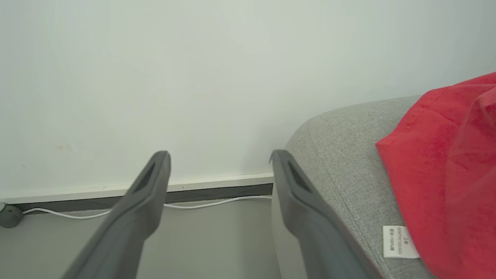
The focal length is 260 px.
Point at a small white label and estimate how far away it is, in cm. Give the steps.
Position in the image: (400, 241)
Opposite edges: (400, 226), (400, 258)
Apparent span = 258 - 226 = 32 px
Actual span ~ 2.2 cm
Distance = focal length * actual span / apparent span = 260 * 2.2 / 32 = 17.9 cm
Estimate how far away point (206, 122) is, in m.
0.522
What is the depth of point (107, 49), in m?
0.438
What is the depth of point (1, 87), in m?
0.472
